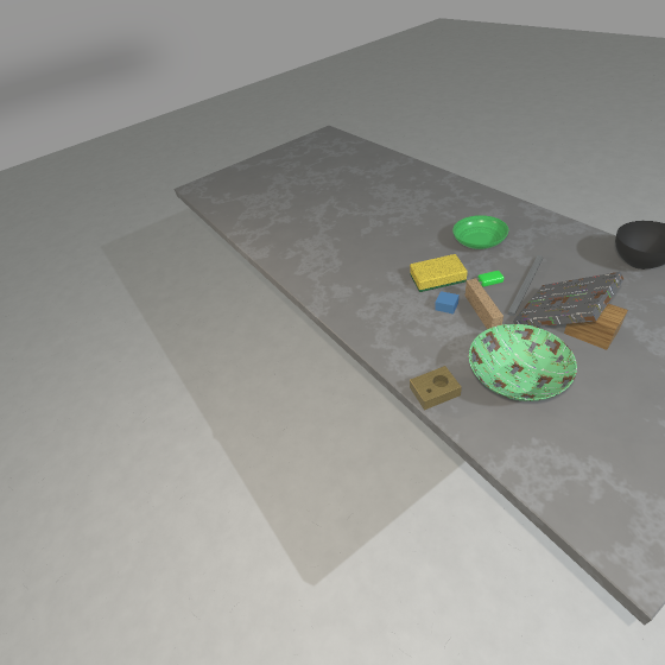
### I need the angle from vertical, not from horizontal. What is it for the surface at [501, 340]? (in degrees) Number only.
44

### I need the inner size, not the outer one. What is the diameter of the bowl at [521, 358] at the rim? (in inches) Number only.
6.5

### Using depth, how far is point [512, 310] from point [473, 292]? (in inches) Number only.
3.3

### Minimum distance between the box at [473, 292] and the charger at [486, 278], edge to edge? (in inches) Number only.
0.8

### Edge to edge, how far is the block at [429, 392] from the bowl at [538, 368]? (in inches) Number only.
1.2

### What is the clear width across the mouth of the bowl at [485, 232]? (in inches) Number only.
4.8

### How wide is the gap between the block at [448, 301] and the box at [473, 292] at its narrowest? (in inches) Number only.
0.8

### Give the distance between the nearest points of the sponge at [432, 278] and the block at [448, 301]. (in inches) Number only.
1.4

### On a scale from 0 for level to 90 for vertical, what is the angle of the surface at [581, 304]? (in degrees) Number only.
35

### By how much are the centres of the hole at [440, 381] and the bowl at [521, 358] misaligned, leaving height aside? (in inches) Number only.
5.3

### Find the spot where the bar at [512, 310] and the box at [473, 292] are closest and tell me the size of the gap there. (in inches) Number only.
1.3

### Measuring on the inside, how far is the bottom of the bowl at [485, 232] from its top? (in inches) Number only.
1.2

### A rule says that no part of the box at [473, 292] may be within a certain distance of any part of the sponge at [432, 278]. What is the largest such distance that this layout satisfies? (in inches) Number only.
1.7

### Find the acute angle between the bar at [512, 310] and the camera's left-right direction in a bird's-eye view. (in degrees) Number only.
57

